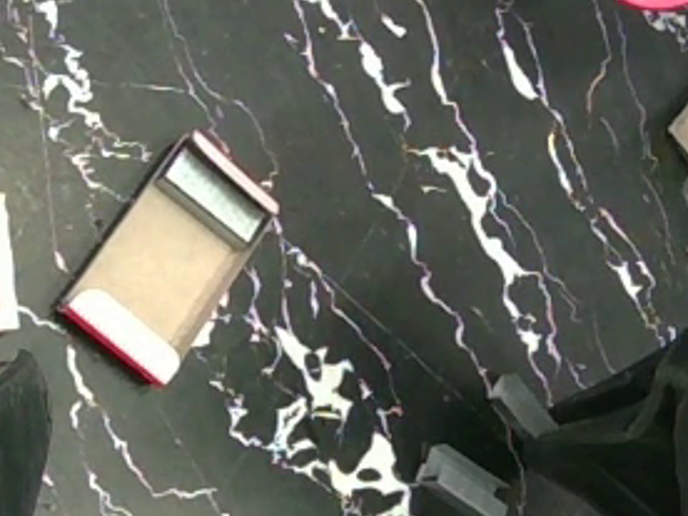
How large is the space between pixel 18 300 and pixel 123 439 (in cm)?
5.2

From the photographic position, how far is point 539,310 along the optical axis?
1.409 ft

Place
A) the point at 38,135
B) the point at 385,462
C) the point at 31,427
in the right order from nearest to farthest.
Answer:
the point at 31,427, the point at 38,135, the point at 385,462

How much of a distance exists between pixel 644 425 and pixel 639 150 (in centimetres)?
18.6

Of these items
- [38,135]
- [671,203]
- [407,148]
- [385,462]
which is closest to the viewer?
[38,135]

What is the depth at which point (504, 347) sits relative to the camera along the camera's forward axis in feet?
1.365

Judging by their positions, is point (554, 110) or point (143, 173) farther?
point (554, 110)

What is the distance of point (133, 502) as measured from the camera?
32.3 cm

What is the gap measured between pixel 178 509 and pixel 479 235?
160 millimetres

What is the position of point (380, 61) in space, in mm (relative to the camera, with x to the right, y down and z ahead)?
(14, -73, 402)

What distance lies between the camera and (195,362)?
34.1cm

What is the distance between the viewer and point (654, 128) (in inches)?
19.26

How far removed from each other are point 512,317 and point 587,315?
0.139ft

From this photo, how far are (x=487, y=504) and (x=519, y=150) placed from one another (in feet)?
0.470

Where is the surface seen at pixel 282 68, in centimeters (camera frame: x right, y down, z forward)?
(-2.1, -6.6, 37.7)

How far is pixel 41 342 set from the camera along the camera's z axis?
0.314 metres

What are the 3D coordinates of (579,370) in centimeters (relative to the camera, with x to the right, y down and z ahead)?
(9.6, 4.6, 43.7)

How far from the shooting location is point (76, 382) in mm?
318

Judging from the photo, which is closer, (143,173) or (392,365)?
(143,173)

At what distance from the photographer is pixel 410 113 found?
1.336 feet

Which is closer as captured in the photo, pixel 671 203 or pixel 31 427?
pixel 31 427

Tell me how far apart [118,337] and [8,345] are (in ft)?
0.100

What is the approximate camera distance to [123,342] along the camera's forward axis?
0.317 m
